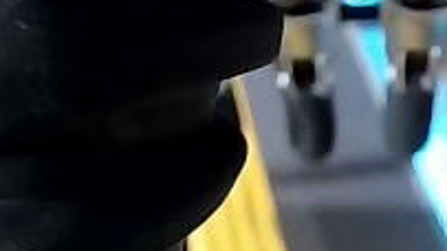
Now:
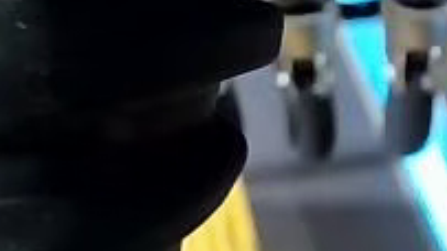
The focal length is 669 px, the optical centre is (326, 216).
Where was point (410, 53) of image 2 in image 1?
on the gripper
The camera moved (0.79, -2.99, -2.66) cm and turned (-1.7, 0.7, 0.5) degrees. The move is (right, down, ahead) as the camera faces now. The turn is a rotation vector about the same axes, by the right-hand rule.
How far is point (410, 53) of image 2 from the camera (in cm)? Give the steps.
Match in image 1: it moves with the camera, so can't triangulate
Depth by eye ≈ 17.5 cm
